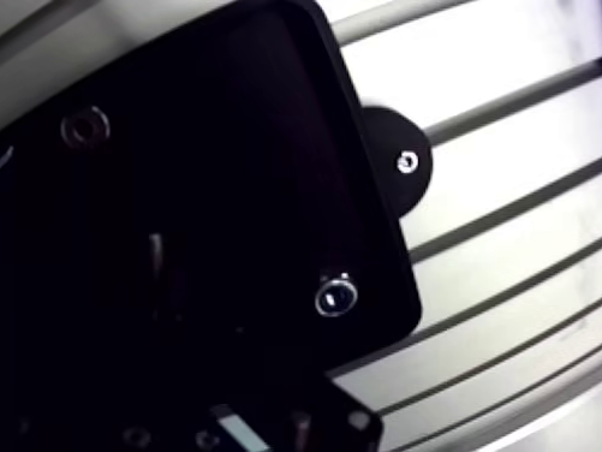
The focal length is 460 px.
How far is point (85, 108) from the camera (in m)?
0.146
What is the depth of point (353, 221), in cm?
17.0
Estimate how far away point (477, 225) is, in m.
0.190
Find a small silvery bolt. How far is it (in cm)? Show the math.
Pixel: (335, 296)
Opposite edges: (314, 304), (356, 289)
Span in the image = sqrt((356 - 314)^2 + (304 - 289)^2) = 45 px
True span ≈ 1.8 cm
Depth = focal length * true span / span in the image = 460 * 1.8 / 45 = 18.4 cm
